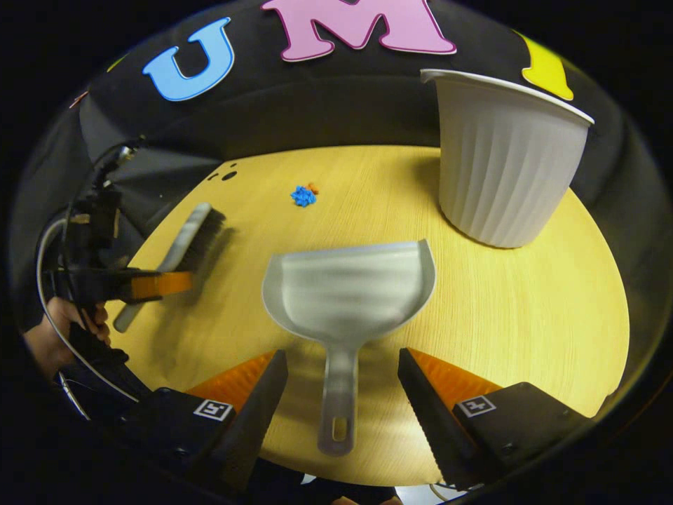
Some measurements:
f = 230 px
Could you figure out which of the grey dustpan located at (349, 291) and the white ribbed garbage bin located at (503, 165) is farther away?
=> That would be the grey dustpan.
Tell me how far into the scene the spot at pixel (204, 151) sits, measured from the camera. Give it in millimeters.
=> I'd say 576 mm.
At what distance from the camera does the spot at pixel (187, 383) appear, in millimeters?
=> 201 mm from the camera.
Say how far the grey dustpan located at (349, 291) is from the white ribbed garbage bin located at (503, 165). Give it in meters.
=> ~0.235 m
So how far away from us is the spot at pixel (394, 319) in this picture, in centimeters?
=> Somewhere near 22.5 cm.
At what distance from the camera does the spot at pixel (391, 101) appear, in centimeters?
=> Depth: 36.6 cm.
